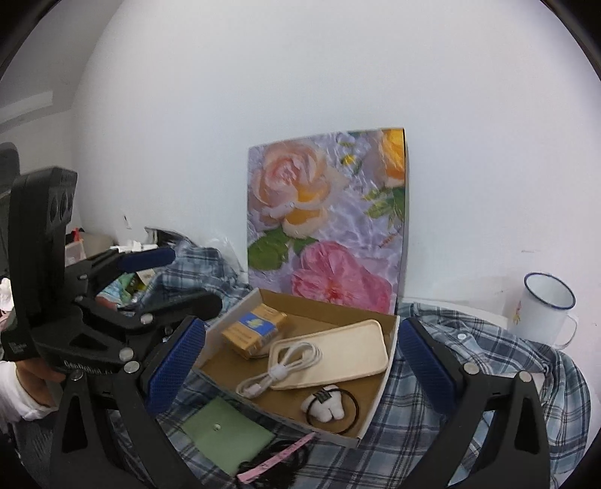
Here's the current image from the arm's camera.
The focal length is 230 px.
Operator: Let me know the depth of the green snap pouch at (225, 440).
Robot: Roughly 0.173 m from the viewpoint.
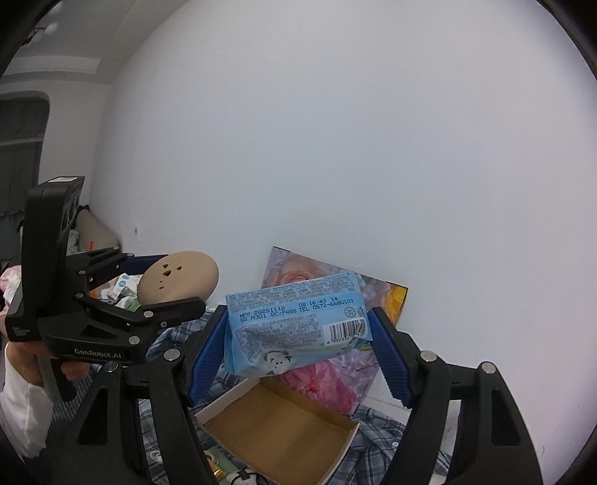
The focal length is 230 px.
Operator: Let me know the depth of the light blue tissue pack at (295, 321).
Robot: Roughly 0.100 m from the viewpoint.
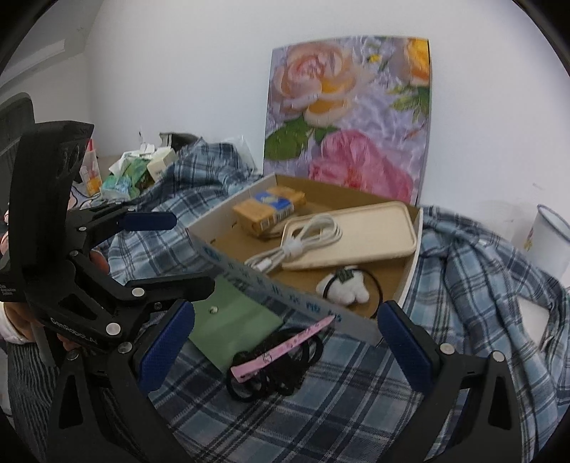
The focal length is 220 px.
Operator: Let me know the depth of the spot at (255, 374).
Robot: Roughly 0.131 m from the viewpoint.
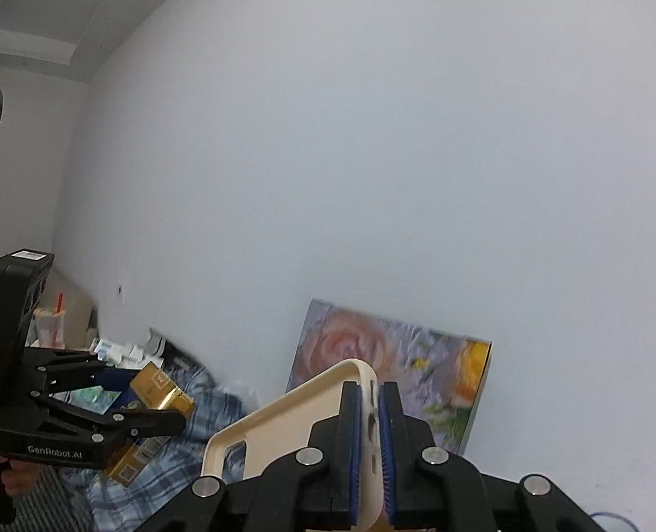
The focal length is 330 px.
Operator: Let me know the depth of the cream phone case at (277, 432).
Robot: Roughly 0.144 m from the viewpoint.
